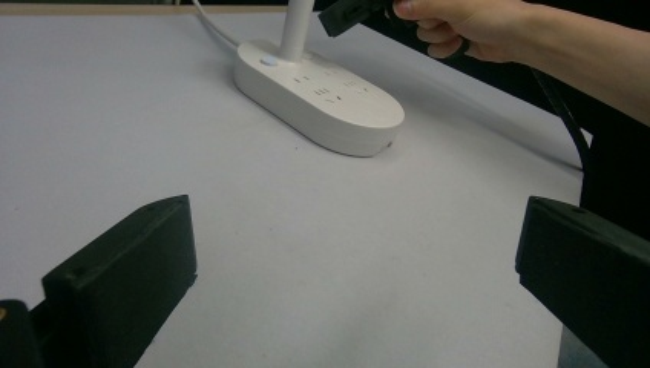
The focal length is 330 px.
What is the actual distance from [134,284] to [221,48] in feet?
1.21

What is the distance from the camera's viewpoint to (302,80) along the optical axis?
0.973 ft

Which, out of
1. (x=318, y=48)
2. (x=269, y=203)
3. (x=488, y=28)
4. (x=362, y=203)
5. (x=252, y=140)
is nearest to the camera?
(x=269, y=203)

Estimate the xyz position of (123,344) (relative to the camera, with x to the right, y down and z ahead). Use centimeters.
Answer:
(-3.9, 3.1, 6.3)

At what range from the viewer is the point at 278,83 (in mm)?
280

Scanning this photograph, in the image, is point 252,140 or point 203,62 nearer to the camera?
point 252,140

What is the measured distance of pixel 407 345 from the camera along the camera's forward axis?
16.5 cm

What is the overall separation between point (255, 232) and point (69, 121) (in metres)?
0.15

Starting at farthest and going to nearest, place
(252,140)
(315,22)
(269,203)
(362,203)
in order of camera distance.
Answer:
(315,22)
(252,140)
(362,203)
(269,203)

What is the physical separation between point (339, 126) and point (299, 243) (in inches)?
4.22

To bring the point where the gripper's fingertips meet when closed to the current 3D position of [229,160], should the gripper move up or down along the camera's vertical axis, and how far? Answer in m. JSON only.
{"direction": "up", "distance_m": 0.025}

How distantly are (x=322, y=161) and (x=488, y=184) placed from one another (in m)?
0.16

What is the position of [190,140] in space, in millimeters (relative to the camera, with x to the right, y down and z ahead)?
(-98, -32, 241)

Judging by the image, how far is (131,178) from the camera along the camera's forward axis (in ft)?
0.65

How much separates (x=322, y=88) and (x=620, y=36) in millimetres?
272

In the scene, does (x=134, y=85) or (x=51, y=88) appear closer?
(x=51, y=88)

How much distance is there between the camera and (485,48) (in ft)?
1.15

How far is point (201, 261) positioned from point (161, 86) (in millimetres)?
187

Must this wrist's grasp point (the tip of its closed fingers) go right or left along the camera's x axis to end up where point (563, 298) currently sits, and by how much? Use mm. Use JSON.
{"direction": "right", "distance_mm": 45}

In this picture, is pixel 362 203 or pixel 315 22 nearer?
pixel 362 203

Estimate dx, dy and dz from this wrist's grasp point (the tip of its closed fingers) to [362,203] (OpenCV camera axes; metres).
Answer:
(0.017, 0.006, 0.125)

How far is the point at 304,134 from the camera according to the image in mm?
282

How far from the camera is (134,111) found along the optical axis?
9.86 inches

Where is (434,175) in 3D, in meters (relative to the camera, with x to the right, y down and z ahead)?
(0.096, -0.008, 0.292)

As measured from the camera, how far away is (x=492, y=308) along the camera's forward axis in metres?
0.20

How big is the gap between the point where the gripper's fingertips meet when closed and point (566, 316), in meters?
0.06

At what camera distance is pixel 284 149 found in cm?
26.3
